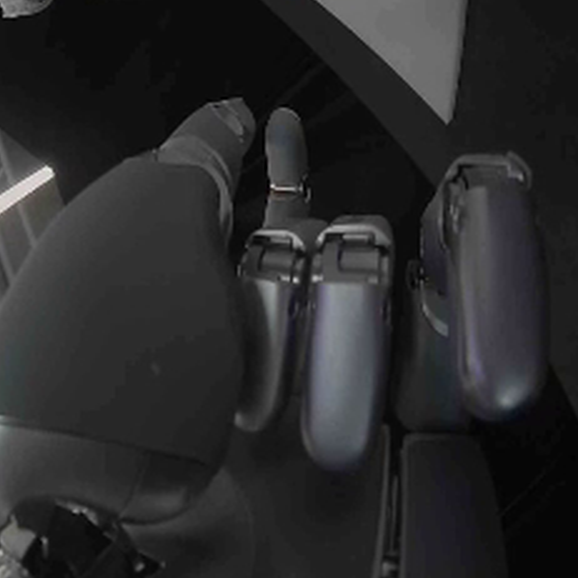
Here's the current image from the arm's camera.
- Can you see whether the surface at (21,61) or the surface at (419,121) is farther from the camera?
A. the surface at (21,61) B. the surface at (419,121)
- A
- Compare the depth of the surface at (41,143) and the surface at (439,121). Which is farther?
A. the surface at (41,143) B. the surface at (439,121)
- A
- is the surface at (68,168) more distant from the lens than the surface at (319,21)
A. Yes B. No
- A
